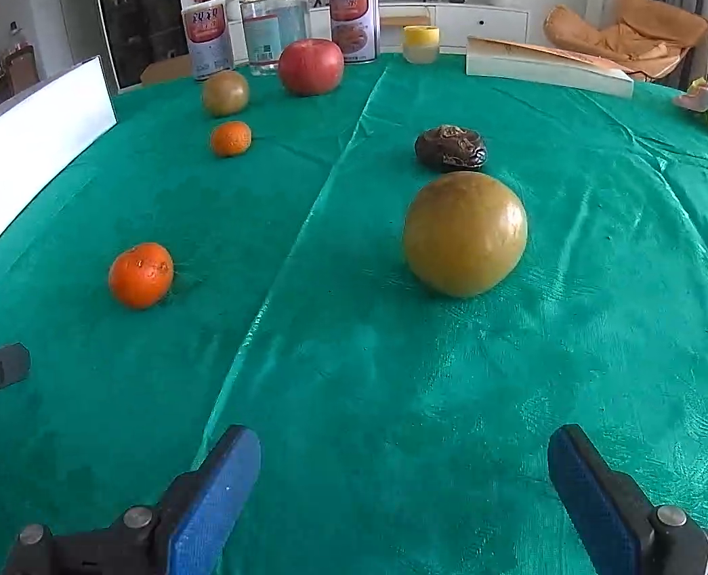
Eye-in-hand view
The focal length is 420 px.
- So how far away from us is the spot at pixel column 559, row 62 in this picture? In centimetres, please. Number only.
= 39.1
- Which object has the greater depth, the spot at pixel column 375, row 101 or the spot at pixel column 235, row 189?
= spot at pixel column 375, row 101
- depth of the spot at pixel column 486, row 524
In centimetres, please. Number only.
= 10.3
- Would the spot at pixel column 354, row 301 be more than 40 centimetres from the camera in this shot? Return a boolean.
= false
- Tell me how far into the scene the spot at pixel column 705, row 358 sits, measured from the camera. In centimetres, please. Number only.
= 13.0
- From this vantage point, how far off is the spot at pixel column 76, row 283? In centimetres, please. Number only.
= 21.3
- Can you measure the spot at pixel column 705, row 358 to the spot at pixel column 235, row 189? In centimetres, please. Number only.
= 27.9
